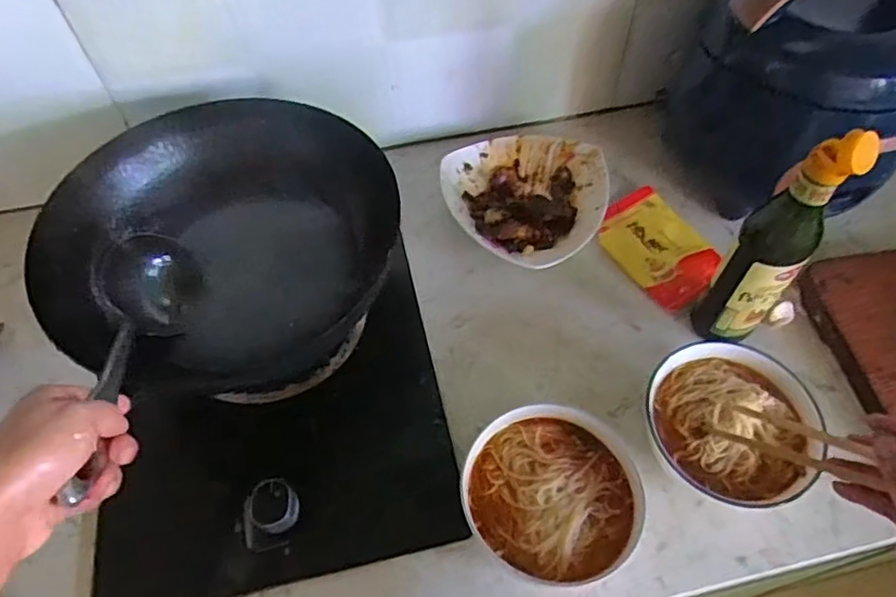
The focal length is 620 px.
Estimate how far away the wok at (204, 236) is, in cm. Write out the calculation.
Edges: (26, 248), (394, 245)
Physical size ≈ 36.4 cm
Apparent size = √((394 − 26)² + (248 − 245)²) = 368 px
Depth = focal length × physical size ÷ apparent size = 620 × 36.4 ÷ 368 = 61.3 cm
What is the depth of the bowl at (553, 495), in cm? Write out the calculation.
Edges: (461, 494), (644, 494)
Physical size ≈ 15.9 cm
Apparent size = 644 − 461 = 183 px
Depth = focal length × physical size ÷ apparent size = 620 × 15.9 ÷ 183 = 53.9 cm
